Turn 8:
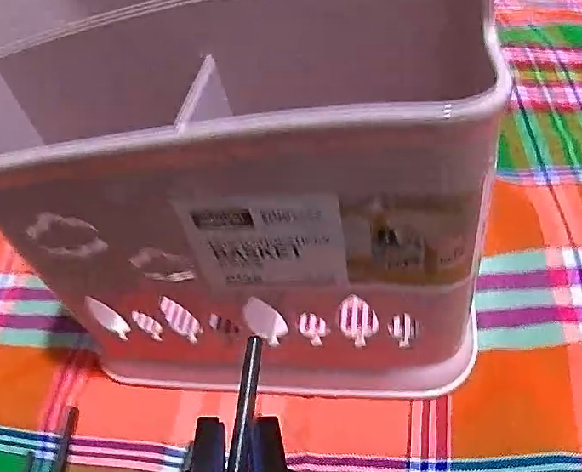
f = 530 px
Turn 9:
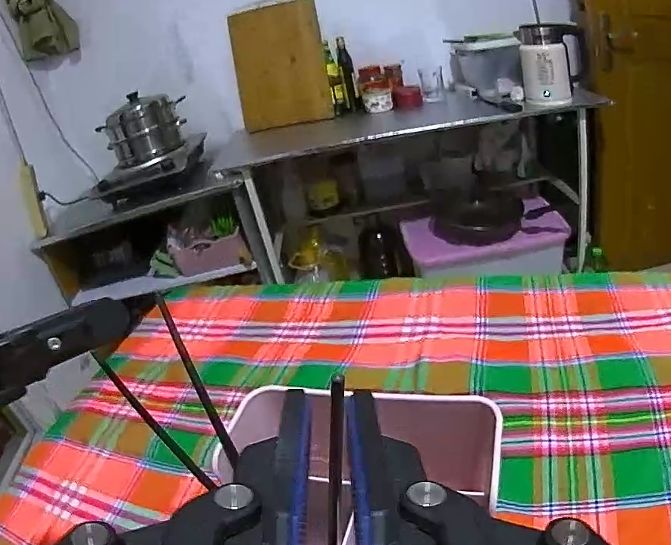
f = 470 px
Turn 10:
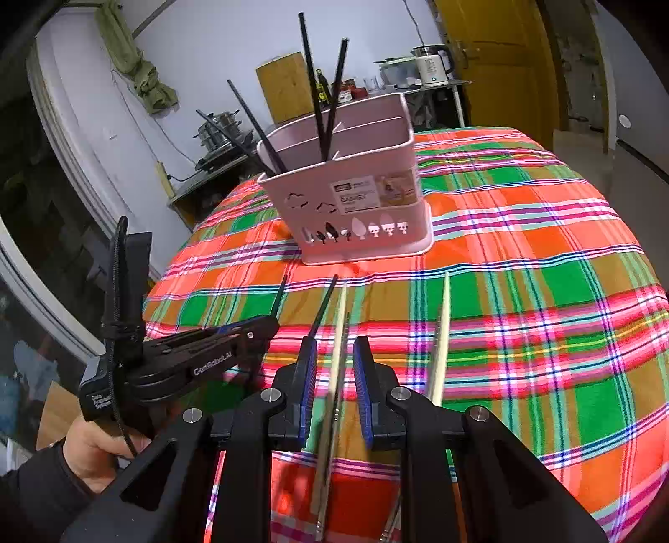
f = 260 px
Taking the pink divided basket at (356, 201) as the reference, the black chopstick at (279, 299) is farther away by 4.9 centimeters.
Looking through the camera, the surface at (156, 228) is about 116.9 centimeters away.
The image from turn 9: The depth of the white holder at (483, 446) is 22.8 centimeters.
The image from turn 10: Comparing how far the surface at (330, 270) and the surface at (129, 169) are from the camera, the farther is the surface at (129, 169).
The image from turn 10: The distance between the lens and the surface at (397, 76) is 114.5 centimeters.
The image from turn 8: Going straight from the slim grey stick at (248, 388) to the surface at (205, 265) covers 3.4 centimeters.
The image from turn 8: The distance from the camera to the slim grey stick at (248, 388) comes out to 13.2 centimeters.
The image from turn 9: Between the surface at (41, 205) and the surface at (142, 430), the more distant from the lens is the surface at (41, 205).
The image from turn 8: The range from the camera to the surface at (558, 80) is 26.7 centimeters.
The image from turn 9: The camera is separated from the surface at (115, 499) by 37.1 centimeters.
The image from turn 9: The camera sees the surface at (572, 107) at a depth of 115.1 centimeters.
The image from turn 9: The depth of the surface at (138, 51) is 147.4 centimeters.
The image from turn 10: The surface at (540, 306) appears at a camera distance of 14.9 centimeters.
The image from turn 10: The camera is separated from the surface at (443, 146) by 39.6 centimeters.
